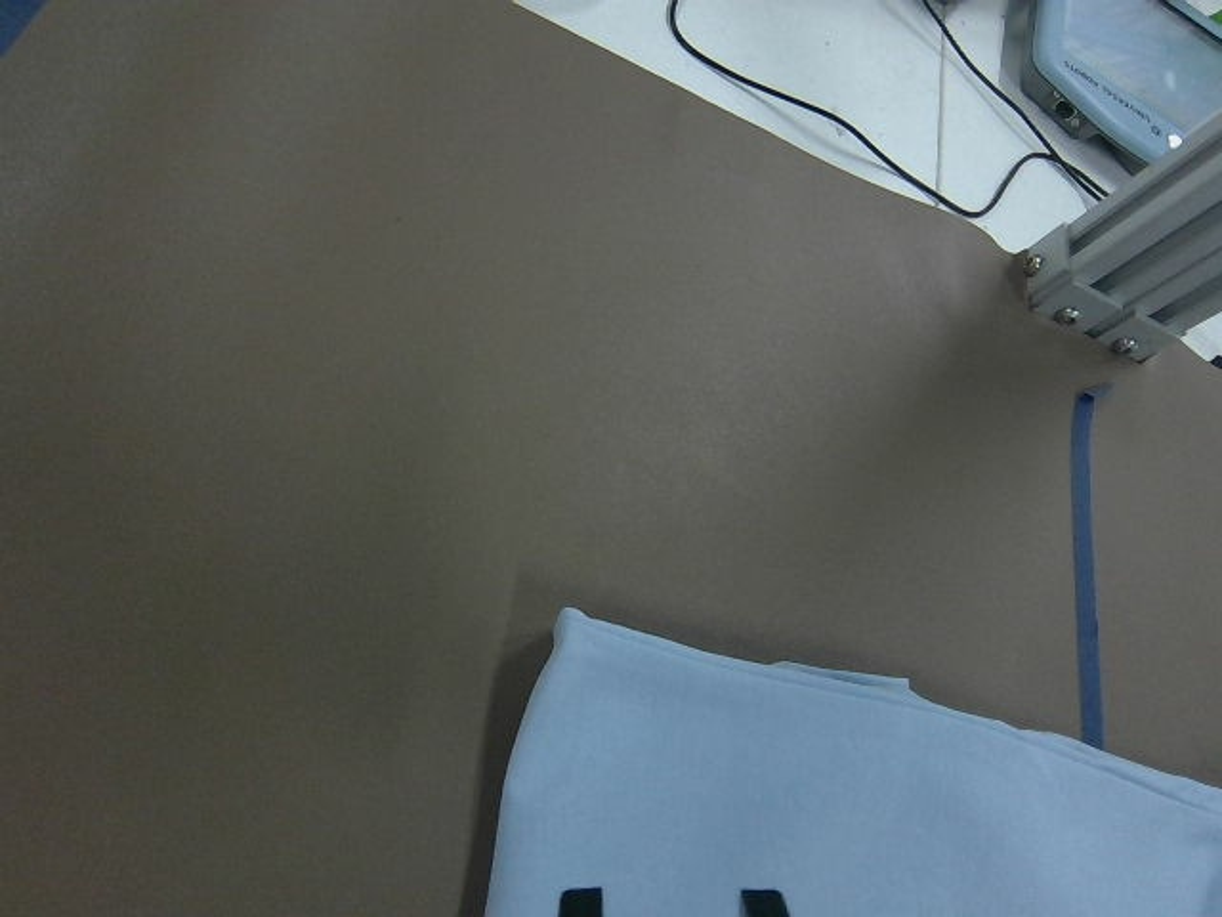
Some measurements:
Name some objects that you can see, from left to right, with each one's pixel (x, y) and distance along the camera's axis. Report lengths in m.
- light blue cloth: [667, 778]; 0.241 m
- blue tape strip: [1091, 700]; 0.312 m

